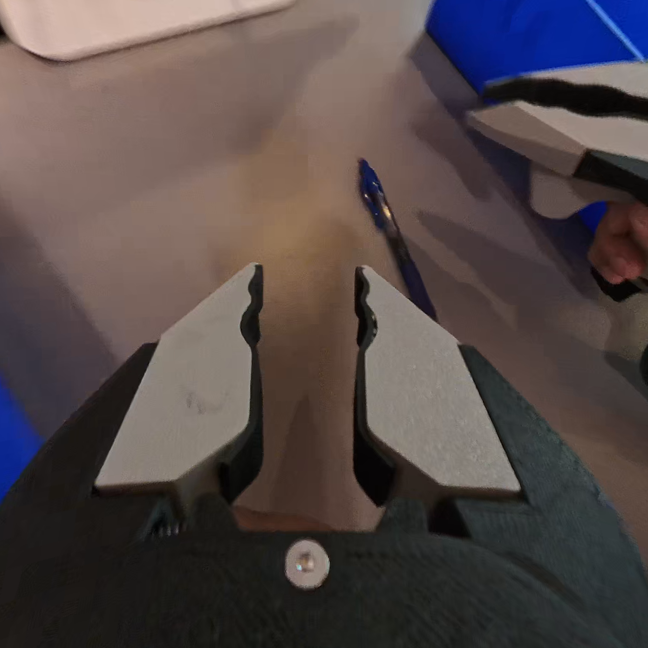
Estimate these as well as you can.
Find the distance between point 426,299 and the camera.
27.0 cm or so.
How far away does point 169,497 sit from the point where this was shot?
I'd say 6.3 cm.
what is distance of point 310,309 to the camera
I'd say 25.6 cm.
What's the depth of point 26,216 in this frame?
I'd estimate 23.1 cm.
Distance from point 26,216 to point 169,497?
~25.5 cm
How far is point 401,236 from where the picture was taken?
About 27.9 cm.
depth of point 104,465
I'd say 6.6 cm.
